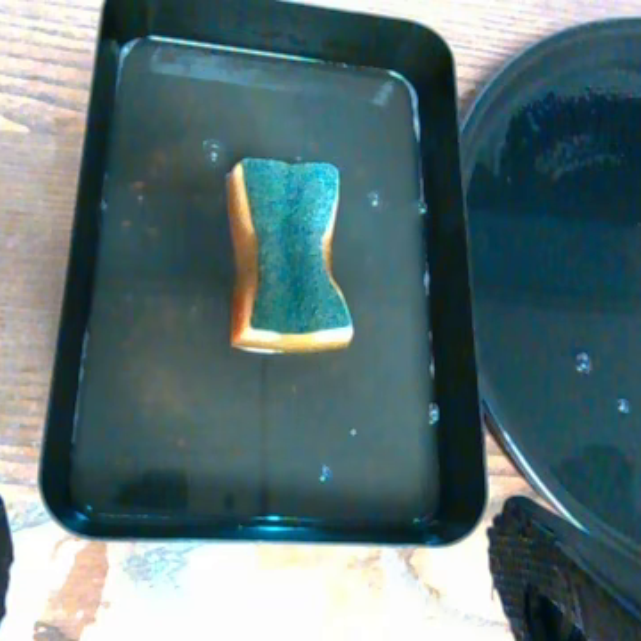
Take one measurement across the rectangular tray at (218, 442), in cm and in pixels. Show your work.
Real size ≈ 19.2 cm
Edges: (68, 266), (466, 275)
Apparent size = √((466 − 68)² + (275 − 266)²) = 398 px
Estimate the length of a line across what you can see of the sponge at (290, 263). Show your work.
Real size ≈ 9.3 cm
Edges: (288, 165), (293, 352)
Apparent size = √((293 − 288)² + (352 − 165)²) = 187 px
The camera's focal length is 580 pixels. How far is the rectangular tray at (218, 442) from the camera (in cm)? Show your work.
Distance = focal length × real size ÷ apparent size = 580 × 19.2 ÷ 398 = 28.0 cm
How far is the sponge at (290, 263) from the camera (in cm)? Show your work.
Distance = focal length × real size ÷ apparent size = 580 × 9.3 ÷ 187 = 28.8 cm
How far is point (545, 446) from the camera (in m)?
0.294
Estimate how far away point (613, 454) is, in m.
0.299
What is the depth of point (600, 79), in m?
0.369
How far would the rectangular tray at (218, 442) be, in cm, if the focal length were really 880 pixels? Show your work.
Distance = focal length × real size ÷ apparent size = 880 × 19.2 ÷ 398 = 42.5 cm
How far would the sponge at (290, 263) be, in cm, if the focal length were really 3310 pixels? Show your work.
Distance = focal length × real size ÷ apparent size = 3310 × 9.3 ÷ 187 = 164.6 cm
